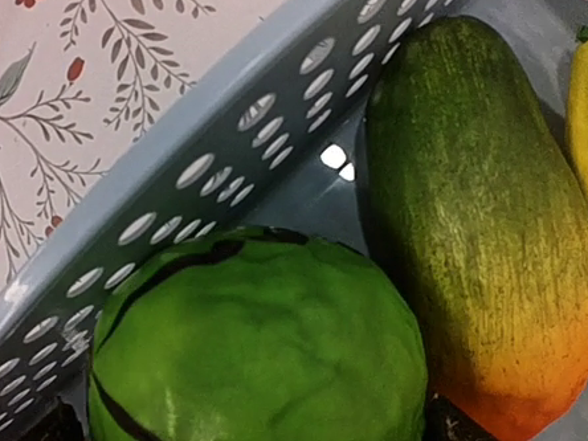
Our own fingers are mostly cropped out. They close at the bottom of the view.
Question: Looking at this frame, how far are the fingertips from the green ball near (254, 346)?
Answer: About 0.04 m.

